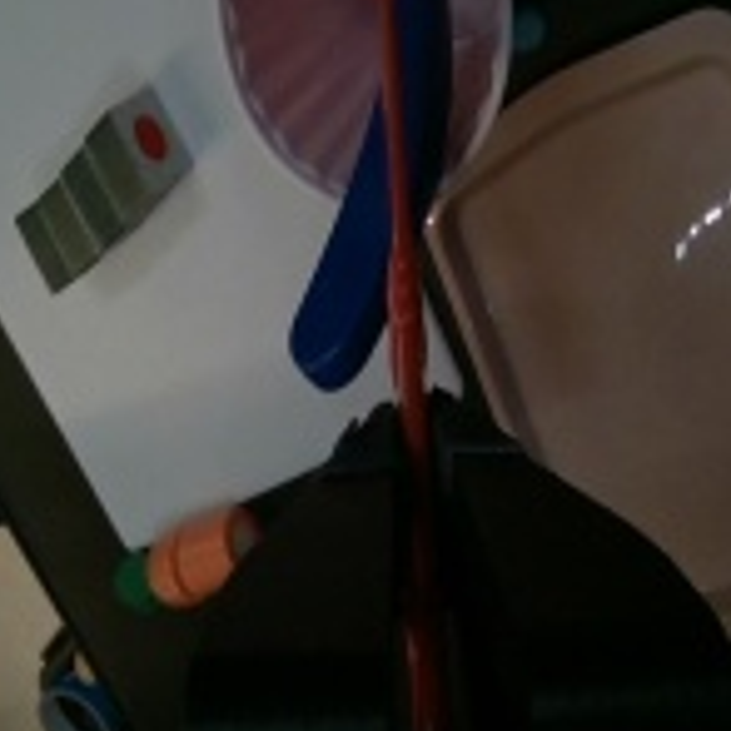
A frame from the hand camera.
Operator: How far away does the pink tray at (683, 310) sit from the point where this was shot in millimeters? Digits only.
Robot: 340
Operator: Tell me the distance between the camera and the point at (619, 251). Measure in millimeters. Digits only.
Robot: 341
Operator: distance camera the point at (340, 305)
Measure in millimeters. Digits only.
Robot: 234
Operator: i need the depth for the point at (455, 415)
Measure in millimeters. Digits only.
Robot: 125
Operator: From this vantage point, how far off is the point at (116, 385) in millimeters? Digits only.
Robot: 489
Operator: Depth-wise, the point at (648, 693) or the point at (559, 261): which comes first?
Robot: point at (648, 693)
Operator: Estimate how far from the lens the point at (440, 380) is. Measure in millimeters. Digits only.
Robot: 400
